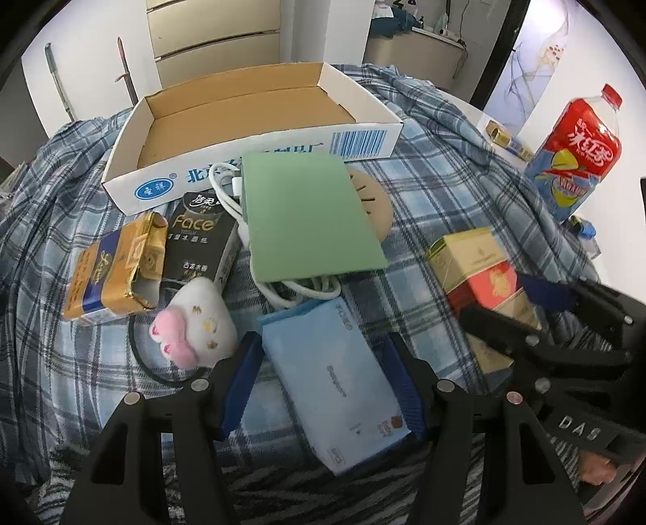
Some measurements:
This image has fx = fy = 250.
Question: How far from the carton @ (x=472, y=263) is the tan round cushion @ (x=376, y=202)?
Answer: approx. 73 millimeters

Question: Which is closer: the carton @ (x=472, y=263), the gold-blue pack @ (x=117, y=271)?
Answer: the gold-blue pack

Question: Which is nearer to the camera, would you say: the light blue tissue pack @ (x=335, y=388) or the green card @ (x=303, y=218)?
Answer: the light blue tissue pack

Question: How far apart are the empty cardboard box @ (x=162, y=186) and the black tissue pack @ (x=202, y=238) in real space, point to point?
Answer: approx. 65 millimeters

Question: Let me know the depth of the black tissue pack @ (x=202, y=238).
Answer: approx. 124 millimeters

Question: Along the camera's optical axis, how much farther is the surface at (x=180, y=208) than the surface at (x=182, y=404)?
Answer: approx. 72 millimeters

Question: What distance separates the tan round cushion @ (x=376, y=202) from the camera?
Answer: approx. 154 millimeters

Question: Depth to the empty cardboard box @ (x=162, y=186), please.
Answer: approx. 140 millimeters

